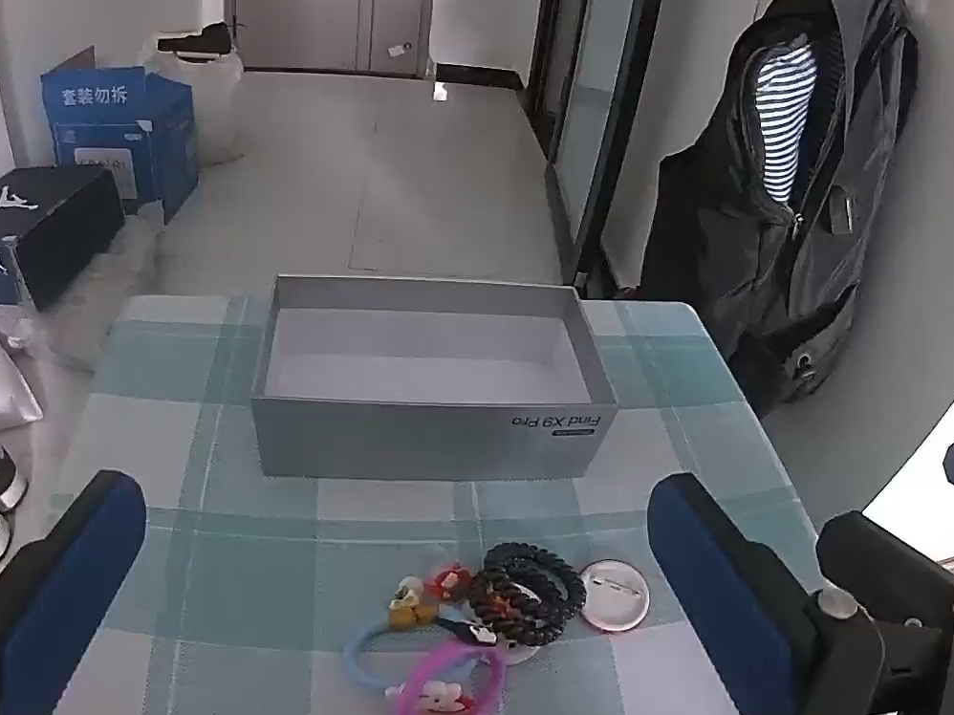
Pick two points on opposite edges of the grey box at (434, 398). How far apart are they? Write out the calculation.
Real size ~ 11.5 cm
Edges: (432, 479), (438, 280)
Size in pixels = sqrt((438 - 432)**2 + (479 - 280)**2) = 199 px
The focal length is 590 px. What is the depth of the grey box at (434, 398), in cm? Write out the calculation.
Depth = focal length * real size / size in pixels = 590 * 11.5 / 199 = 34.1 cm
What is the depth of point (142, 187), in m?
1.208
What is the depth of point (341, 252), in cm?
124.0
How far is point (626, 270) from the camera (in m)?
1.021
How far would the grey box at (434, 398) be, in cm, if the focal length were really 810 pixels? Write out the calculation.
Depth = focal length * real size / size in pixels = 810 * 11.5 / 199 = 46.8 cm
